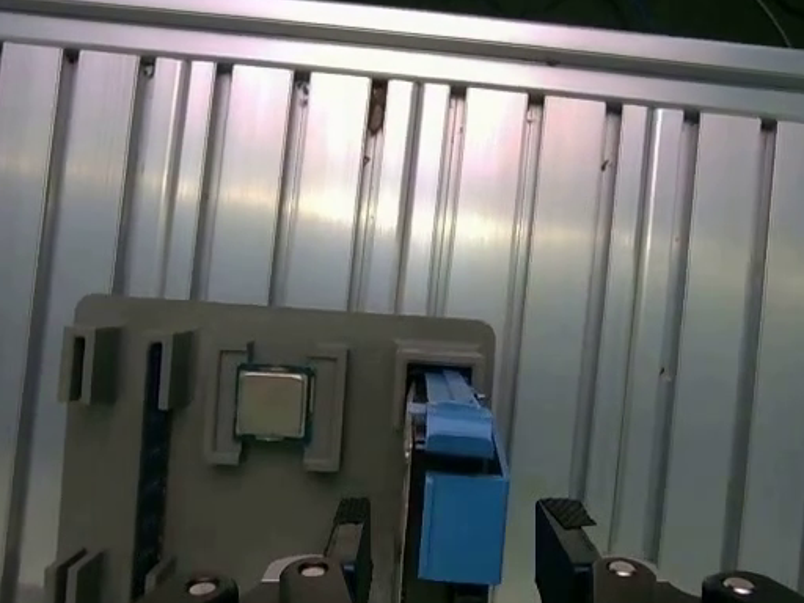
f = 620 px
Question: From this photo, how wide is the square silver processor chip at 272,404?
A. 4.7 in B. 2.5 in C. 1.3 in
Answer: C. 1.3 in

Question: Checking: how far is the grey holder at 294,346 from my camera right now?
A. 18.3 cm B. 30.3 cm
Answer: B. 30.3 cm

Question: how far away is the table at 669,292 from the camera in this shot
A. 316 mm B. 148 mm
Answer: A. 316 mm

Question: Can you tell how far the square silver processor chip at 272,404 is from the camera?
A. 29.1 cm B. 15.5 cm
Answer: A. 29.1 cm

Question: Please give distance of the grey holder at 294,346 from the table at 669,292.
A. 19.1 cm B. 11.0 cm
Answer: A. 19.1 cm

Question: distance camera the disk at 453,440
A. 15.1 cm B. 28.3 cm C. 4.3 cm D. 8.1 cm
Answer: A. 15.1 cm

